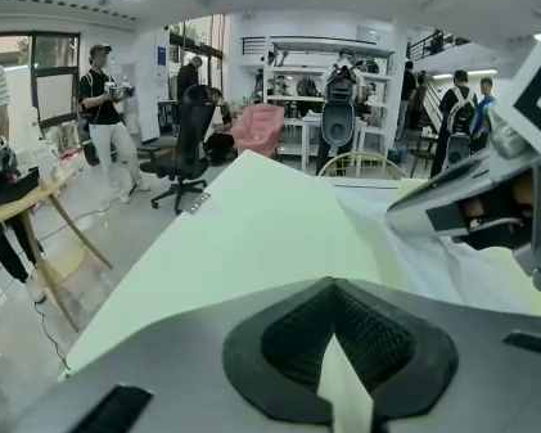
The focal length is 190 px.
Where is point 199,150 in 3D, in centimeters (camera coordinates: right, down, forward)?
(-66.1, -57.1, 173.0)

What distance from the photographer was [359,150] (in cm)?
212.9

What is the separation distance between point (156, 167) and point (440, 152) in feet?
10.102

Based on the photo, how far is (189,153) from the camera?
5.422ft

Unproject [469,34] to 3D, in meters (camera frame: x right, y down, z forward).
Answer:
(3.141, -3.098, 1.191)

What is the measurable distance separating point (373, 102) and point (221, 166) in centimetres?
242.2

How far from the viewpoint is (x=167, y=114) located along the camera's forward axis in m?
4.388

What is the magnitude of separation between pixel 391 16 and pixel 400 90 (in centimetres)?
133.2

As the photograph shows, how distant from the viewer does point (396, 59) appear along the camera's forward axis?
1.945 m

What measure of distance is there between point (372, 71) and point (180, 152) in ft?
8.953

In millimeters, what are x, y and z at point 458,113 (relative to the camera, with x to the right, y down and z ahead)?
(2049, -1134, 1293)

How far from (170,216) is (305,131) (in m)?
1.699

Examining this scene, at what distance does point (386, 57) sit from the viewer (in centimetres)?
195.2

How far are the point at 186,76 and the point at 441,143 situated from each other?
383.2cm

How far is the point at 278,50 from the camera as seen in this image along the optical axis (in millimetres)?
2500

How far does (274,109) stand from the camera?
2576mm

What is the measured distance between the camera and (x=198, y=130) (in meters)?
1.613

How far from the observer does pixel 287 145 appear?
3.131 meters
